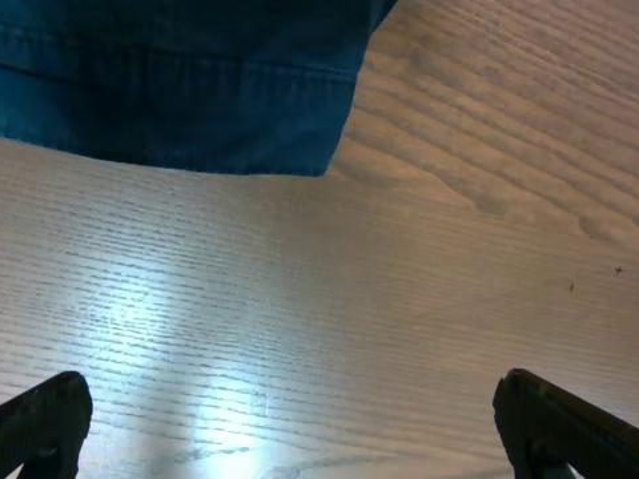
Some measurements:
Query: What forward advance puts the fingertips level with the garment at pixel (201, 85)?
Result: 0.081 meters more.
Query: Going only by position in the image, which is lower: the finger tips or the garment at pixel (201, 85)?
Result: The finger tips are lower in the image.
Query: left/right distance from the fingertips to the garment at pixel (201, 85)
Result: For the garment at pixel (201, 85): 0.030 meters to the left.
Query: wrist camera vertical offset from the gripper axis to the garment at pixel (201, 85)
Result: Target offset 0.055 meters up.
